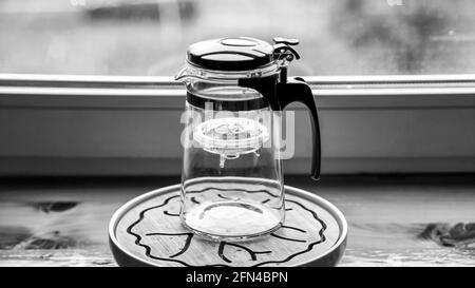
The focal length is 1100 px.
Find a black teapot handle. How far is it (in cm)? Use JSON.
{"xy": [307, 99], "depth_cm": 91.4}
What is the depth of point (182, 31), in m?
1.120
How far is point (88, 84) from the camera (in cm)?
111.3
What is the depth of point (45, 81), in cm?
111.2
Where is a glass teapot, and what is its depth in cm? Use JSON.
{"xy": [238, 136], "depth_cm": 94.2}
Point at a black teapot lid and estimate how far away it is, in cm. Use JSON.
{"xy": [230, 54], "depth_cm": 89.6}
